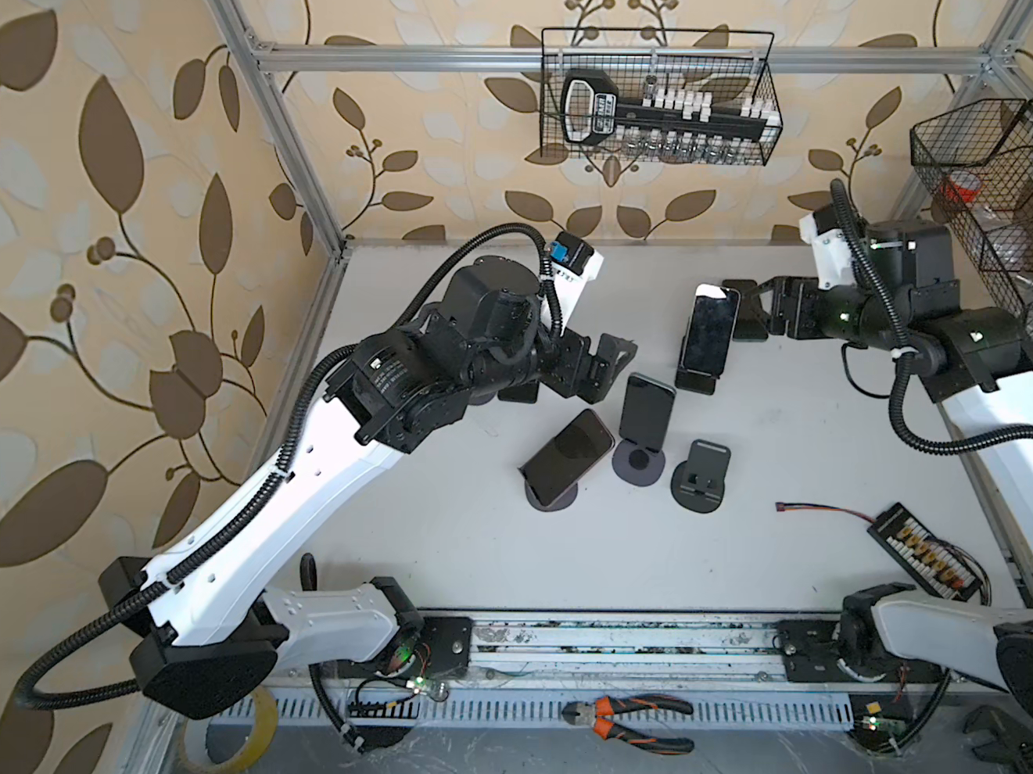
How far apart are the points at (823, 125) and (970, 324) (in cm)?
68.5
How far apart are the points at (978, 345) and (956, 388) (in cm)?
3.8
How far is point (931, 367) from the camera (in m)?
0.47
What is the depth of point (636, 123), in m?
0.87
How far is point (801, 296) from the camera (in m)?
0.61
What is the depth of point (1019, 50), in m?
0.90
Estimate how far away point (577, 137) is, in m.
0.91
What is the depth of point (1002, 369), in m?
0.45
